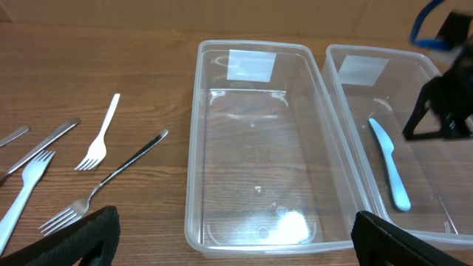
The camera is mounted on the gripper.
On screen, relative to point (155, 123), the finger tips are lower.
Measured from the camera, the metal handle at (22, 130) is 15 inches away.
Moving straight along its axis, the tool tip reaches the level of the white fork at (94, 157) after 9 inches.
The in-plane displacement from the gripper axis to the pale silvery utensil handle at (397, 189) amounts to 9 inches right and 6 inches down.
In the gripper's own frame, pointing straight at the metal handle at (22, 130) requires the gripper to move down.
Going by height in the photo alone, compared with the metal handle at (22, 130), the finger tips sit lower.
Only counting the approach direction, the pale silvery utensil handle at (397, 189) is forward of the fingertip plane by 8 inches.
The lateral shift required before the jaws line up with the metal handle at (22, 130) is 13 inches left.
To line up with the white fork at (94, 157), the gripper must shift left.
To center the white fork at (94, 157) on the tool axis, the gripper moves 8 inches left and 4 inches down.
